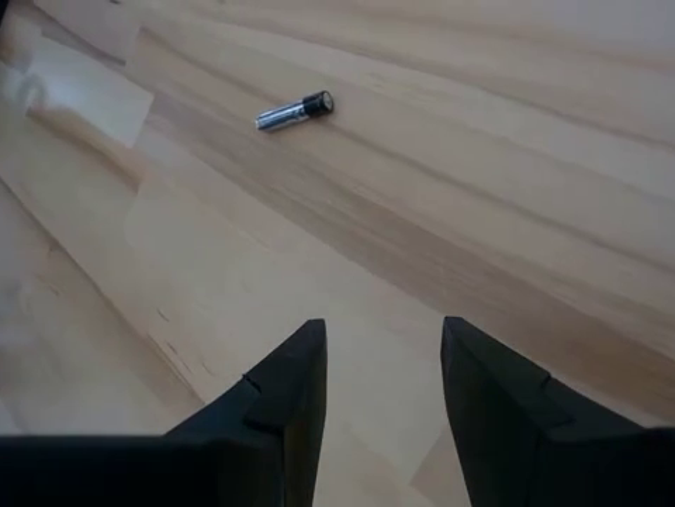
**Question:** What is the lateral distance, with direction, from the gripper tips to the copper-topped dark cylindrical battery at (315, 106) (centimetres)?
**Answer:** Left 1.9 centimetres.

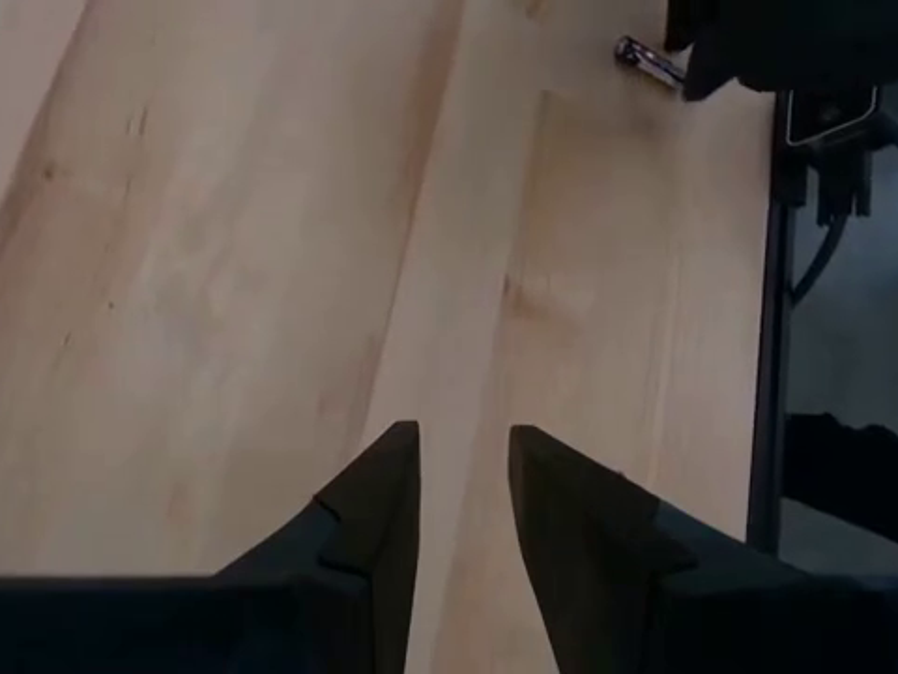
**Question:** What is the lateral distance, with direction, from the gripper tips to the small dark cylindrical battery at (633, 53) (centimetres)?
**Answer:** Right 10.4 centimetres.

